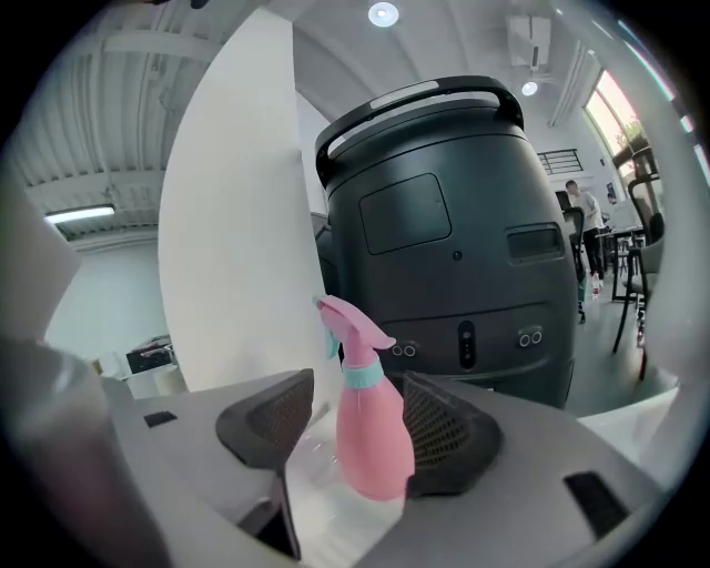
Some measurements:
distance from the pink spray bottle at pixel [373, 433] to point [442, 392] = 8.2 cm
range point [280, 331] to point [445, 335] = 27.3 cm
point [280, 331] or the pink spray bottle at pixel [373, 433] in front = The pink spray bottle at pixel [373, 433]
